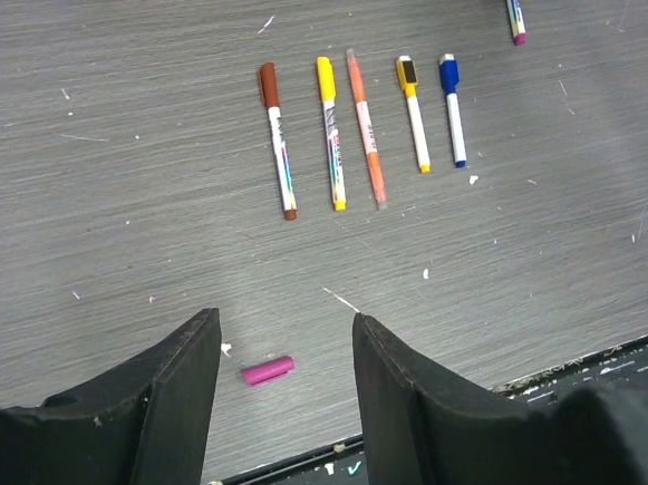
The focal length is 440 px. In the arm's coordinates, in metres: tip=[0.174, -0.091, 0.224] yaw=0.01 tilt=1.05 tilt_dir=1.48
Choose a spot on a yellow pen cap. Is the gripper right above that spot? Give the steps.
Yellow pen cap: at (327, 84)
Spot straight below the gripper: (239, 331)
Offset right in the image: about 0.070 m
Offset up in the image: about 0.221 m
Image right, in the arm's axes = (cos(yaw), sin(yaw)) = (cos(0.01), sin(0.01)) = (1.000, 0.010)
Image up, in the arm's axes = (-sin(yaw), cos(yaw)) = (-0.010, 1.000)
Move = offset right * image right + offset up * image up = 0.070 * (1.000, 0.010) + 0.221 * (-0.010, 1.000) = (0.068, 0.222) m
Target = tip + move = (0.174, -0.091) + (0.068, 0.222) = (0.242, 0.131) m
Length of the move = sqrt(0.068^2 + 0.222^2) = 0.232 m
Lined up (within 0.02 m)? 0.232 >= 0.02, so no
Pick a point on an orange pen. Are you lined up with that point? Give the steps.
Orange pen: at (356, 80)
Spot straight below the gripper: (239, 331)
Offset right in the image: about 0.098 m
Offset up in the image: about 0.229 m
Image right, in the arm's axes = (cos(yaw), sin(yaw)) = (cos(0.01), sin(0.01)) = (1.000, 0.010)
Image up, in the arm's axes = (-sin(yaw), cos(yaw)) = (-0.010, 1.000)
Move = offset right * image right + offset up * image up = 0.098 * (1.000, 0.010) + 0.229 * (-0.010, 1.000) = (0.096, 0.230) m
Target = tip + move = (0.174, -0.091) + (0.096, 0.230) = (0.270, 0.139) m
Length of the move = sqrt(0.096^2 + 0.230^2) = 0.249 m
Lined up (within 0.02 m)? 0.249 >= 0.02, so no
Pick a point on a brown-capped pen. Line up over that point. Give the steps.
Brown-capped pen: at (267, 73)
Spot straight below the gripper: (239, 331)
Offset right in the image: about 0.016 m
Offset up in the image: about 0.224 m
Image right, in the arm's axes = (cos(yaw), sin(yaw)) = (cos(0.01), sin(0.01)) = (1.000, 0.010)
Image up, in the arm's axes = (-sin(yaw), cos(yaw)) = (-0.010, 1.000)
Move = offset right * image right + offset up * image up = 0.016 * (1.000, 0.010) + 0.224 * (-0.010, 1.000) = (0.014, 0.224) m
Target = tip + move = (0.174, -0.091) + (0.014, 0.224) = (0.188, 0.133) m
Length of the move = sqrt(0.014^2 + 0.224^2) = 0.224 m
Lined up to begin with (within 0.02 m)? 0.224 >= 0.02, so no
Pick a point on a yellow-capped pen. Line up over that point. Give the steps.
Yellow-capped pen: at (406, 66)
Spot straight below the gripper: (239, 331)
Offset right in the image: about 0.146 m
Offset up in the image: about 0.248 m
Image right, in the arm's axes = (cos(yaw), sin(yaw)) = (cos(0.01), sin(0.01)) = (1.000, 0.010)
Image up, in the arm's axes = (-sin(yaw), cos(yaw)) = (-0.010, 1.000)
Move = offset right * image right + offset up * image up = 0.146 * (1.000, 0.010) + 0.248 * (-0.010, 1.000) = (0.144, 0.249) m
Target = tip + move = (0.174, -0.091) + (0.144, 0.249) = (0.318, 0.158) m
Length of the move = sqrt(0.144^2 + 0.249^2) = 0.288 m
Lined up to begin with (within 0.02 m)? 0.288 >= 0.02, so no
